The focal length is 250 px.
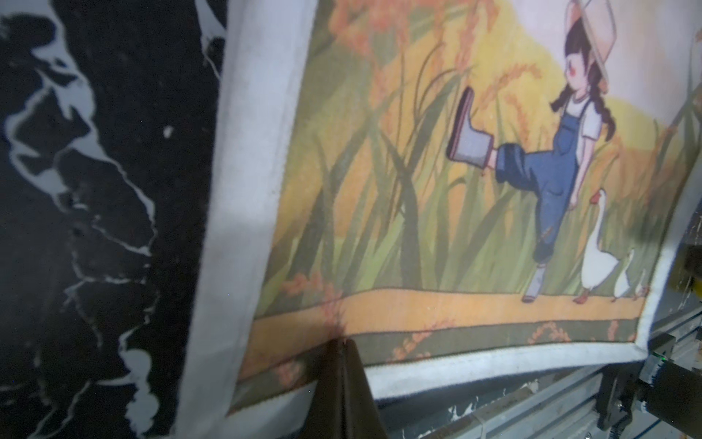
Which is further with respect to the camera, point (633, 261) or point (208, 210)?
point (633, 261)

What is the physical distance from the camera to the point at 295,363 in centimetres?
9.3

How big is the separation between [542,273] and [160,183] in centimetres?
18.2

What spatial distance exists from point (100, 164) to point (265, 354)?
7.3 centimetres

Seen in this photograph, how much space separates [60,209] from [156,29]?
0.05 metres

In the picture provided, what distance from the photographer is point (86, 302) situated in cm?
6.7

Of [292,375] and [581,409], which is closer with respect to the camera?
[292,375]

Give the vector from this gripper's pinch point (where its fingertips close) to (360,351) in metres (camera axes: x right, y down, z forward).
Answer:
(0.007, 0.004, 0.009)

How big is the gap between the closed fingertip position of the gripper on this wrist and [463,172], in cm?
8.3

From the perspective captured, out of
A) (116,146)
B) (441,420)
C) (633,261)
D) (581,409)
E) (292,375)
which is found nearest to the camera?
(116,146)

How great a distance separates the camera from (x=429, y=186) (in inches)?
3.79

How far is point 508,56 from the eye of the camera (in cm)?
9.7

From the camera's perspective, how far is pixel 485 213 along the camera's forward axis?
0.11m

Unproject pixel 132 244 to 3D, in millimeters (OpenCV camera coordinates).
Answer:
(-60, 8, 69)

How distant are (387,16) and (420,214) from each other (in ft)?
0.21

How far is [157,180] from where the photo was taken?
2.72 inches

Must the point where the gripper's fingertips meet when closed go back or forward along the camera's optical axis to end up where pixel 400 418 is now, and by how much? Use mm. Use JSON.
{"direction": "forward", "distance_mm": 33}

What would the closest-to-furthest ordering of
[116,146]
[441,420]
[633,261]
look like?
1. [116,146]
2. [441,420]
3. [633,261]

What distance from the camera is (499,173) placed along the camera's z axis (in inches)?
4.24

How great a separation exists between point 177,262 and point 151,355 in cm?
2.9

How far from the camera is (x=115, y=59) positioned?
6.1 centimetres

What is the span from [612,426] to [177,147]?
0.47 metres

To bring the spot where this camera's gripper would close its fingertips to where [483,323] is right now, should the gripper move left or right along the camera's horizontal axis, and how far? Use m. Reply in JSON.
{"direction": "right", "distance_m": 0.073}

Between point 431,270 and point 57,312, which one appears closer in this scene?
point 57,312

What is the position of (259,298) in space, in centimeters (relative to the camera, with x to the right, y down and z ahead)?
(-2.8, 2.7, 8.4)

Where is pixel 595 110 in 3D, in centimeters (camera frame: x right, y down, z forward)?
(13.3, -5.1, 12.8)

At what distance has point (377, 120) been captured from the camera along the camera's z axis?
0.08 m
